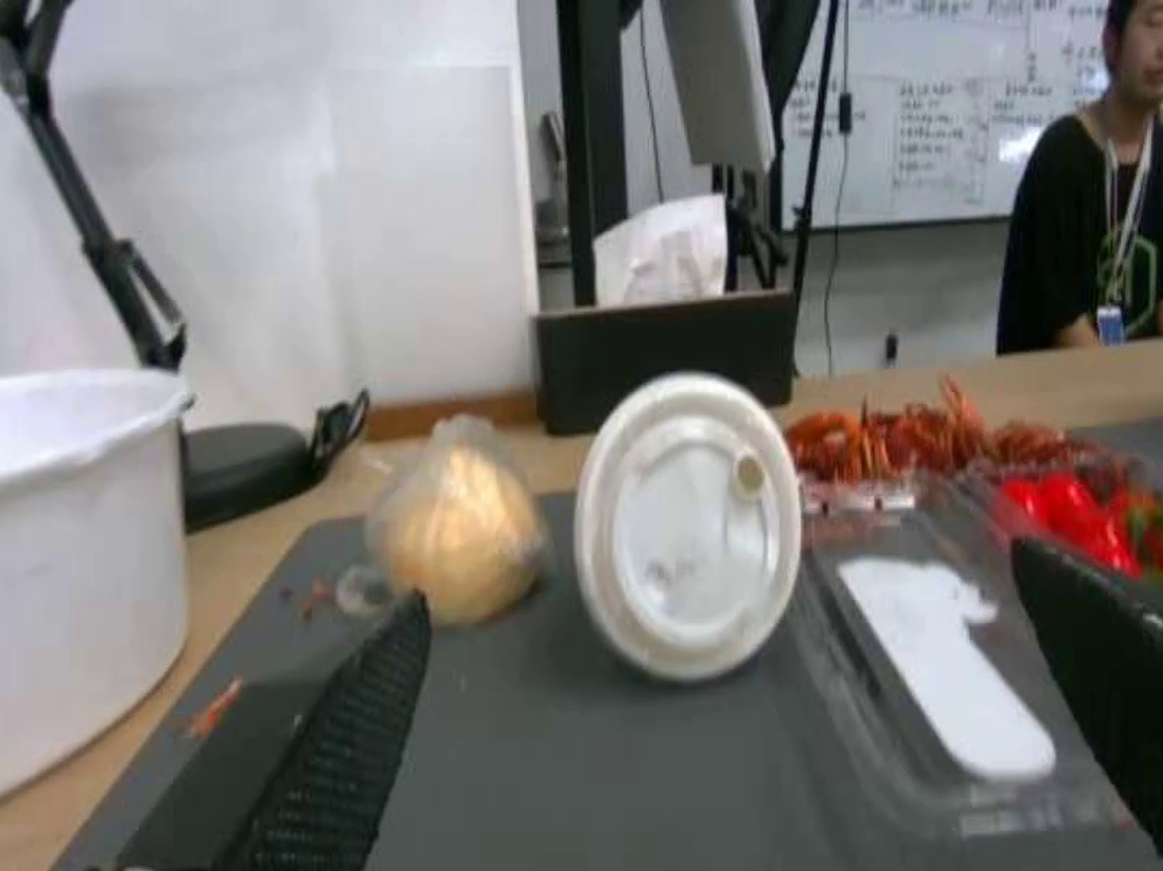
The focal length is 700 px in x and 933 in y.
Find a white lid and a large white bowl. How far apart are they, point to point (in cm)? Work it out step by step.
White lid: pixel (687, 525), depth ≈ 25.9 cm
Large white bowl: pixel (52, 548), depth ≈ 24.4 cm
Offset across the image ≈ 22.4 cm
Depth offset = 25.9 - 24.4 = 1.5 cm
Straight-line distance = √(offset across the image² + depth offset²) = √(22.4² + 1.5²) = 22.5 cm
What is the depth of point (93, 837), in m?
0.235
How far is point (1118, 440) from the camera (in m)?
0.491
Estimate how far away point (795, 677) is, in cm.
27.4
